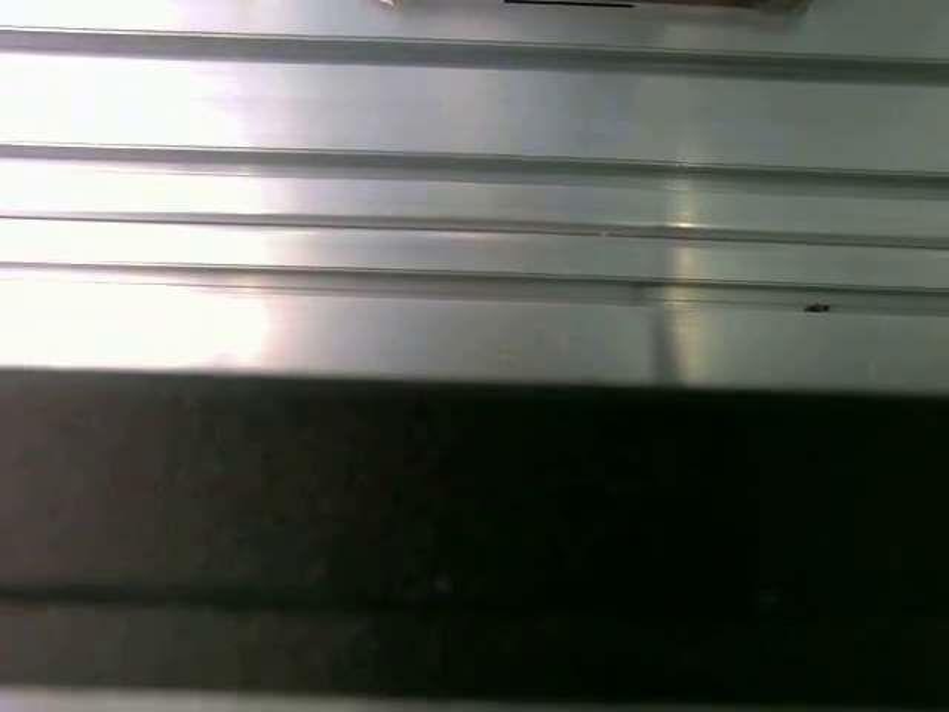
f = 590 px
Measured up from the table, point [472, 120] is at 0.0 centimetres.
